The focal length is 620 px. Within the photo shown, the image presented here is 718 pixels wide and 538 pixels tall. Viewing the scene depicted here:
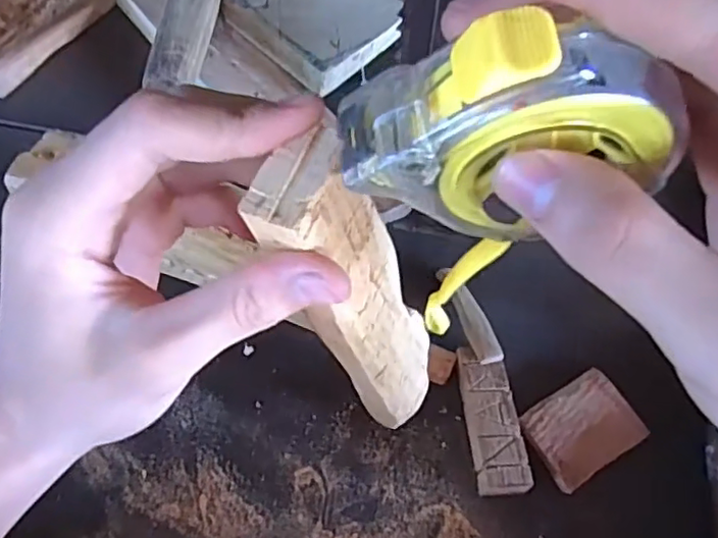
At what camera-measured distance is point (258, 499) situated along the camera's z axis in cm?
30.6

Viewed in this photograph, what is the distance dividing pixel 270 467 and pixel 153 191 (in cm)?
17.1

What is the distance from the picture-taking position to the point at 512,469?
1.012 feet

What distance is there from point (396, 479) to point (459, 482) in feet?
0.11

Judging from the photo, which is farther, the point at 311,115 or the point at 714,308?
the point at 311,115

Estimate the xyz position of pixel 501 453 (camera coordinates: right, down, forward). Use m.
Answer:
(0.071, 0.093, 0.312)

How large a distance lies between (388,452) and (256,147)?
209 mm

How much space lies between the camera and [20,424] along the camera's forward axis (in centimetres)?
19.4

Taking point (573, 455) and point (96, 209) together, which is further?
point (573, 455)

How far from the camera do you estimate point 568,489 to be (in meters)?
0.32

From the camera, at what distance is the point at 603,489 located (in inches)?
12.57

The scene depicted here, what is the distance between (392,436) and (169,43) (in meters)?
0.26

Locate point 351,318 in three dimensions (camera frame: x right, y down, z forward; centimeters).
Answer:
(-0.3, 1.6, 20.6)

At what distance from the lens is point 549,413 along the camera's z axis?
13.21 inches

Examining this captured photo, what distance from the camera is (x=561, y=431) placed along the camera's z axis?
33.0 cm

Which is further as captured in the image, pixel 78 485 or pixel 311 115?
pixel 78 485

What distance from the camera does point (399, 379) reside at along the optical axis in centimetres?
27.9

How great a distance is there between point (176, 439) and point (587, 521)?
211 mm

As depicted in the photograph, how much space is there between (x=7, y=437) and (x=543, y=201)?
176mm

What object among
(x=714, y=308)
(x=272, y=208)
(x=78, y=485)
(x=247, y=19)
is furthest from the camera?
(x=247, y=19)

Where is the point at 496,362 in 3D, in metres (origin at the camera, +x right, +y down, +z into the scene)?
(0.074, 0.051, 0.339)

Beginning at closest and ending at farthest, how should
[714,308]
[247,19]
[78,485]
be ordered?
[714,308], [78,485], [247,19]

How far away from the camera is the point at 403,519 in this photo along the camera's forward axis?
307mm
